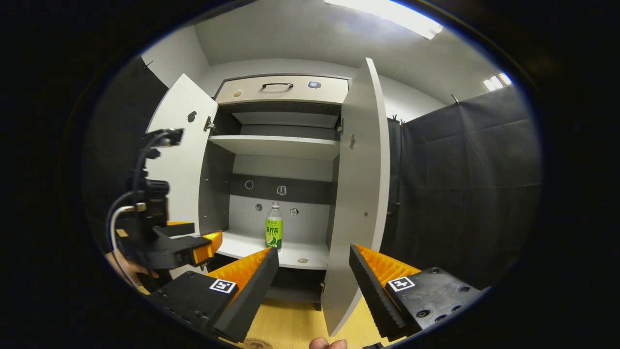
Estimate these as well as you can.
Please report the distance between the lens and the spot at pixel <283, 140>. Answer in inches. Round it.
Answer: 18
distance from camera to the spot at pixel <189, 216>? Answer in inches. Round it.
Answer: 14
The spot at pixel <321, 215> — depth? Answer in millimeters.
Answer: 718
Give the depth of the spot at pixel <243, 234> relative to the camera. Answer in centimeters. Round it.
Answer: 66
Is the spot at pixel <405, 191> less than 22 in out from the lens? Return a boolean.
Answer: false
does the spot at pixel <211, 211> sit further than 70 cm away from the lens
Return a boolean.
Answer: false
